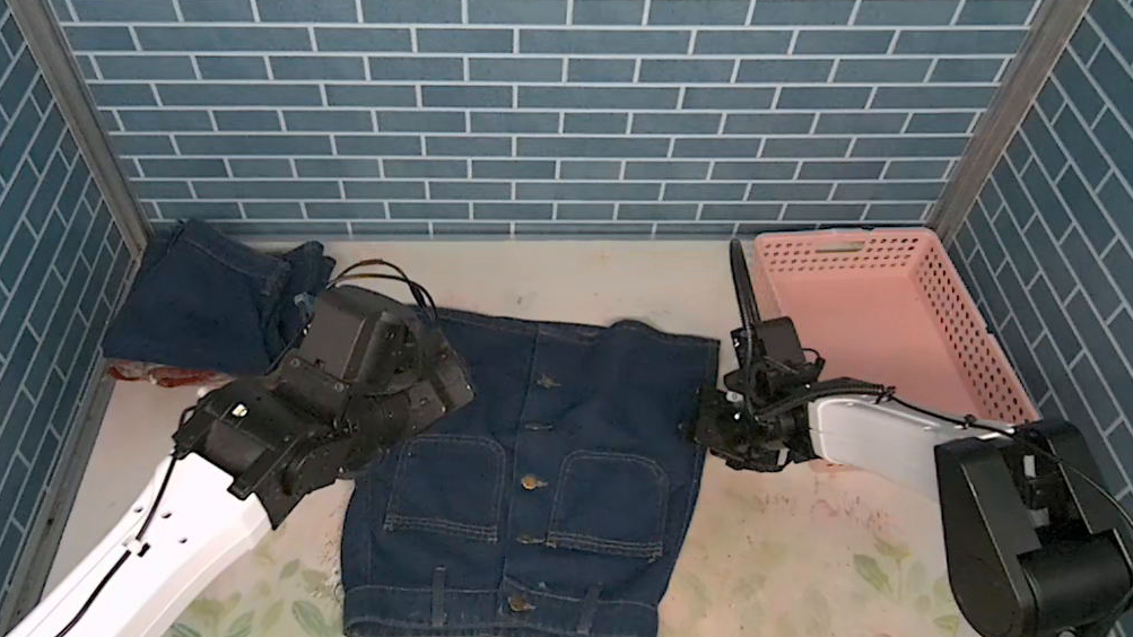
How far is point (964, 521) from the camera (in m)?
0.525
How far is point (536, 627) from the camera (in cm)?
86.5
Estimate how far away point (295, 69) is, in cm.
105.8
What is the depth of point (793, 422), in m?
0.743
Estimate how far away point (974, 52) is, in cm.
104.7
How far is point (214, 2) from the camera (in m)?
0.985
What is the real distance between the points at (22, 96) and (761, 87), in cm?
91.5
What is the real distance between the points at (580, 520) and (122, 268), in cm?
76.5
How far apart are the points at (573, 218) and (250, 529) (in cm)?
85.2
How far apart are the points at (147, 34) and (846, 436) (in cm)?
91.1
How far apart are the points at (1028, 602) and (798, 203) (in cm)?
82.2
